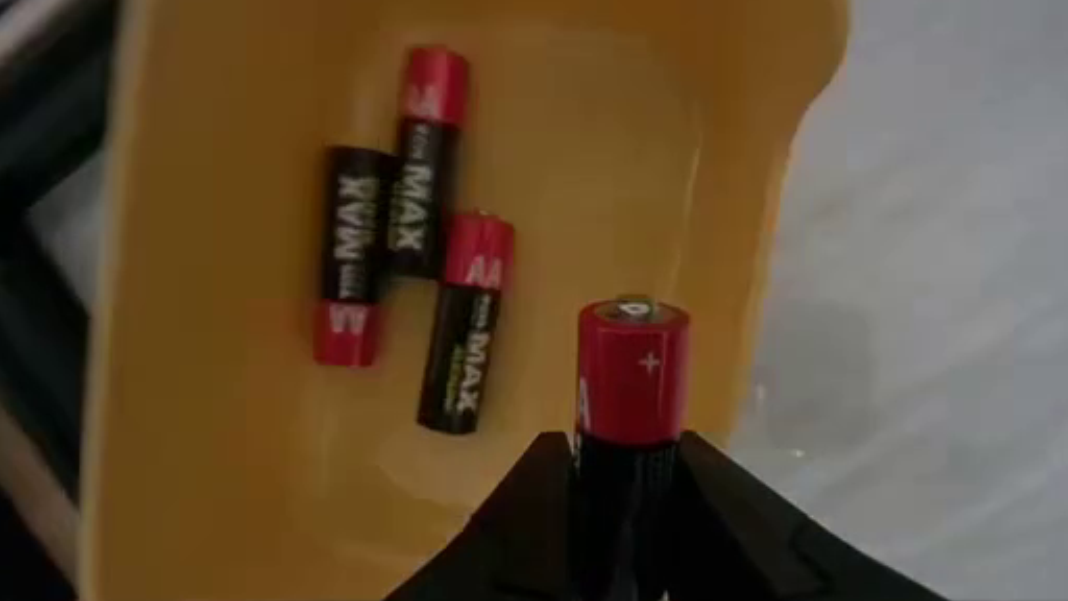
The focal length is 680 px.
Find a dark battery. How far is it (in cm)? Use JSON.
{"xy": [359, 165], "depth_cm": 15.1}
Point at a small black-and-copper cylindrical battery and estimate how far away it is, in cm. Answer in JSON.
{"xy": [633, 328], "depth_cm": 7.9}
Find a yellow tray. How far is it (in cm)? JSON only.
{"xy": [276, 495], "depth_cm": 16.5}
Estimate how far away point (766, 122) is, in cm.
14.6
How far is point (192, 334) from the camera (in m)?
0.14
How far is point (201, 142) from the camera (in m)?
0.12
